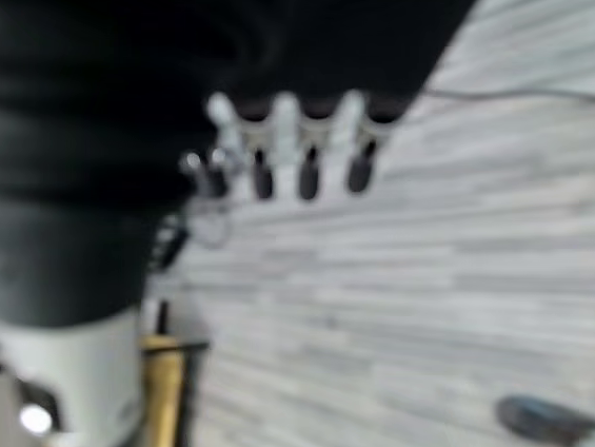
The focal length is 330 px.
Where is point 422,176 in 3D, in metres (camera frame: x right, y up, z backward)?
(0.254, 0.094, -0.686)

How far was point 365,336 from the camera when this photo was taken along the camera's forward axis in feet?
2.260

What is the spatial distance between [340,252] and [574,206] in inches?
16.64

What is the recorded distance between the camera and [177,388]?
96.0 cm

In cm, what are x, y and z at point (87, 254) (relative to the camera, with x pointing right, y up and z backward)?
(-5.3, -0.8, -8.3)

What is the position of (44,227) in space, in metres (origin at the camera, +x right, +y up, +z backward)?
(-0.058, -0.001, -0.076)

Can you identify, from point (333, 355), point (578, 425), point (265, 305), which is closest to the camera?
point (578, 425)

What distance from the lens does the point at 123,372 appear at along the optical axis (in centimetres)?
11.4

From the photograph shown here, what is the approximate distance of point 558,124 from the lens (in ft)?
1.858

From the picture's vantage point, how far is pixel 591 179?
525 millimetres

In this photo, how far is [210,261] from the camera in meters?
1.072

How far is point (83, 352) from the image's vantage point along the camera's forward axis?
0.099 meters

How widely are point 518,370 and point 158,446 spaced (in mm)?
959

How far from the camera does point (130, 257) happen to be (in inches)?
3.61

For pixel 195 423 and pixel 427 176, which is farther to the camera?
pixel 195 423

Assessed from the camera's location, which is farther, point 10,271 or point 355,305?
point 355,305

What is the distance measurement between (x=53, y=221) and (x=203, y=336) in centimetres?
102.9

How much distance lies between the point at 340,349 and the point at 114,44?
2.430 ft

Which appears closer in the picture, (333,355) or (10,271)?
(10,271)

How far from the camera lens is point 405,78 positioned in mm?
84

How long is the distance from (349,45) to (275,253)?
0.840m

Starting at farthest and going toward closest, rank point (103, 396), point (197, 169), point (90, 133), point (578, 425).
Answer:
point (578, 425) → point (197, 169) → point (103, 396) → point (90, 133)

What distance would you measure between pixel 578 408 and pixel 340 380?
0.401 m
